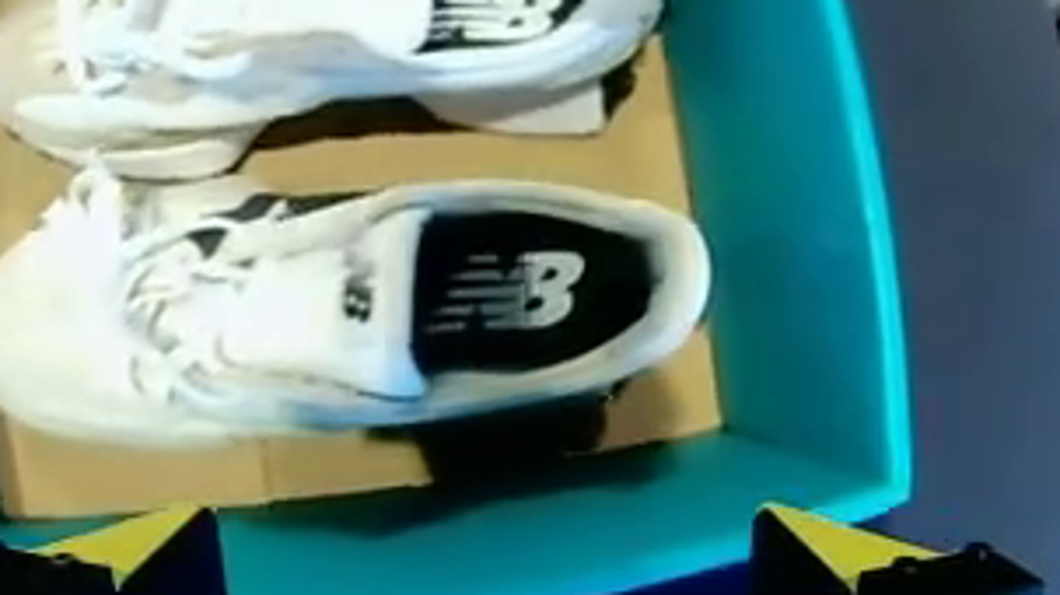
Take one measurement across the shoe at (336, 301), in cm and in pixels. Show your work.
Real span ≈ 6.8 cm
Opposite edges: (333, 427), (340, 197)
Apparent span = √((340 − 333)² + (427 − 197)²) = 230 px
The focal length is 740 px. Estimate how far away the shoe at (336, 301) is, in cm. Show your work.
Depth = focal length × real span / apparent span = 740 × 6.8 / 230 = 21.9 cm
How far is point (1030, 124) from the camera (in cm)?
37.7
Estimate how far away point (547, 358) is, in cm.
27.9
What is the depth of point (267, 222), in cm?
23.1
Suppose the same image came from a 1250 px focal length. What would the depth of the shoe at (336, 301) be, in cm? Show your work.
Depth = focal length × real span / apparent span = 1250 × 6.8 / 230 = 37.0 cm
